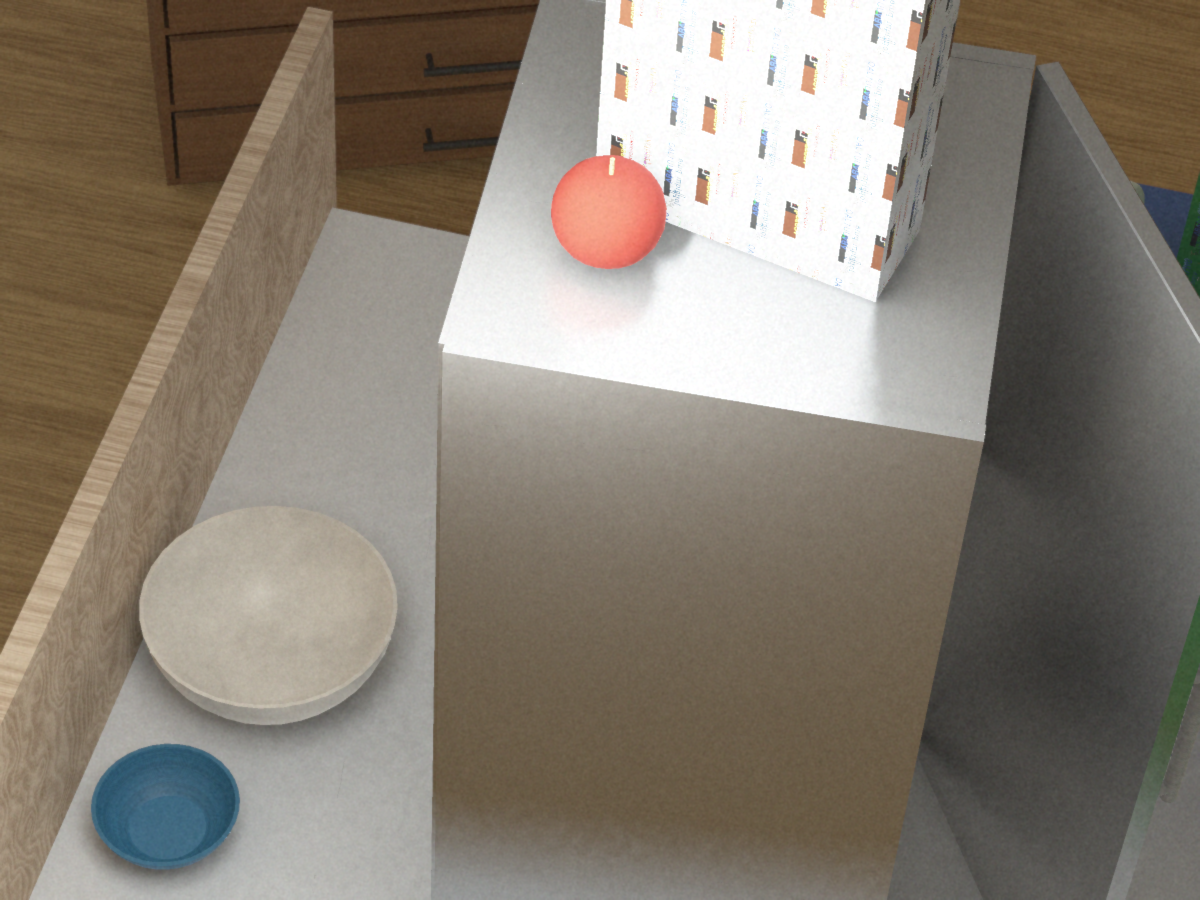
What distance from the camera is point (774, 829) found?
1.88 meters

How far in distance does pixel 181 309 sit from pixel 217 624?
0.769ft

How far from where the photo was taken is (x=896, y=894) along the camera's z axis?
2173mm

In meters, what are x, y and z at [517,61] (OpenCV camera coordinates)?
(-0.099, -0.465, 3.777)

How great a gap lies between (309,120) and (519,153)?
2.465 ft

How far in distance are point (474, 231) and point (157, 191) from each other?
225.9cm

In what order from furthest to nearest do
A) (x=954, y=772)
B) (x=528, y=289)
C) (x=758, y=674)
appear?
(x=954, y=772) > (x=758, y=674) > (x=528, y=289)

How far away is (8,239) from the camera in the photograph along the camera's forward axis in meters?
3.81

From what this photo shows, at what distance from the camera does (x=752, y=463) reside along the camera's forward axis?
1.64 m

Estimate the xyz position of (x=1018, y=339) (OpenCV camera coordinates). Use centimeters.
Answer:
(25.2, -6.6, 189.9)

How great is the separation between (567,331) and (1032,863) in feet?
2.02

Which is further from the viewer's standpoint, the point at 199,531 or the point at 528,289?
the point at 199,531

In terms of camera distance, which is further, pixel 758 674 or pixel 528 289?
pixel 758 674

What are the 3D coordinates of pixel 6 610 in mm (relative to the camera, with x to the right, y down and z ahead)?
(-647, 175, 3443)

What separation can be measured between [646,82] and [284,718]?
71.5 centimetres

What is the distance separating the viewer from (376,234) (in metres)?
2.57

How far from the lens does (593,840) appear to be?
1925 millimetres

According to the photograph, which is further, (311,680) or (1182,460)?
(311,680)

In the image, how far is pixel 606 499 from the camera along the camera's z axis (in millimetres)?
1684

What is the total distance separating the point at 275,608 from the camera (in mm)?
2302

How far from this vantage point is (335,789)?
220.7 centimetres

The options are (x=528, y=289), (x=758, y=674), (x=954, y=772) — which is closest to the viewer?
(x=528, y=289)

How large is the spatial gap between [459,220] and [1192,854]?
1.85m
